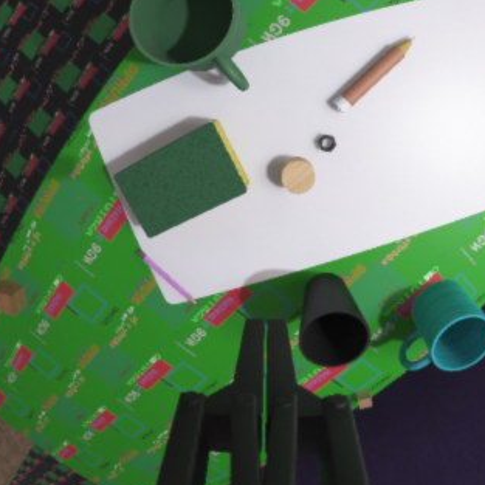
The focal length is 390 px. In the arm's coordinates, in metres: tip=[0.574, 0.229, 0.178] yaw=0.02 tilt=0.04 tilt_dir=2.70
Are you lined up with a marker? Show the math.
Marker: pixel (372, 75)
Going straight down, the gripper lands at: (277, 179)
Error right in the picture: about 0.089 m
Error up in the picture: about 0.110 m
Picture right, in the arm's axes = (cos(yaw), sin(yaw)) = (cos(0.02), sin(0.02)) = (1.000, 0.020)
Picture up, in the arm's axes = (-sin(yaw), cos(yaw)) = (-0.020, 1.000)
Move = error right * picture right + error up * picture up = 0.089 * (1.000, 0.020) + 0.110 * (-0.020, 1.000) = (0.087, 0.112) m
New position = tip + move = (0.574, 0.229) + (0.087, 0.112) = (0.661, 0.341) m
Distance to move = sqrt(0.087^2 + 0.112^2) = 0.142 m
Lined up (within 0.02 m)? 0.142 >= 0.02, so no
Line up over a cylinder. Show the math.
Cylinder: pixel (298, 175)
Going straight down, the gripper lands at: (277, 179)
Error right in the picture: about 0.020 m
Error up in the picture: about 0.010 m
Picture right, in the arm's axes = (cos(yaw), sin(yaw)) = (cos(0.02), sin(0.02)) = (1.000, 0.020)
Picture up, in the arm's axes = (-sin(yaw), cos(yaw)) = (-0.020, 1.000)
Move = error right * picture right + error up * picture up = 0.020 * (1.000, 0.020) + 0.010 * (-0.020, 1.000) = (0.020, 0.010) m
New position = tip + move = (0.574, 0.229) + (0.020, 0.010) = (0.594, 0.239) m
Distance to move = sqrt(0.020^2 + 0.010^2) = 0.022 m
Lined up before moving (within 0.02 m)? 0.022 >= 0.02, so no
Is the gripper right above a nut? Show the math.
Nut: pixel (330, 147)
Going straight down, the gripper lands at: (277, 179)
Error right in the picture: about 0.053 m
Error up in the picture: about 0.036 m
Picture right, in the arm's axes = (cos(yaw), sin(yaw)) = (cos(0.02), sin(0.02)) = (1.000, 0.020)
Picture up, in the arm's axes = (-sin(yaw), cos(yaw)) = (-0.020, 1.000)
Move = error right * picture right + error up * picture up = 0.053 * (1.000, 0.020) + 0.036 * (-0.020, 1.000) = (0.052, 0.037) m
New position = tip + move = (0.574, 0.229) + (0.052, 0.037) = (0.626, 0.266) m
Distance to move = sqrt(0.052^2 + 0.037^2) = 0.064 m
Lined up (within 0.02 m)? 0.064 >= 0.02, so no
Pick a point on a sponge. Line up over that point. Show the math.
Sponge: pixel (183, 180)
Going straight down, the gripper lands at: (277, 179)
Error right in the picture: about -0.089 m
Error up in the picture: about 0.006 m
Picture right, in the arm's axes = (cos(yaw), sin(yaw)) = (cos(0.02), sin(0.02)) = (1.000, 0.020)
Picture up, in the arm's axes = (-sin(yaw), cos(yaw)) = (-0.020, 1.000)
Move = error right * picture right + error up * picture up = -0.089 * (1.000, 0.020) + 0.006 * (-0.020, 1.000) = (-0.089, 0.004) m
New position = tip + move = (0.574, 0.229) + (-0.089, 0.004) = (0.485, 0.233) m
Distance to move = sqrt((-0.089)^2 + 0.004^2) = 0.089 m
Lined up before moving (within 0.02 m)? 0.089 >= 0.02, so no
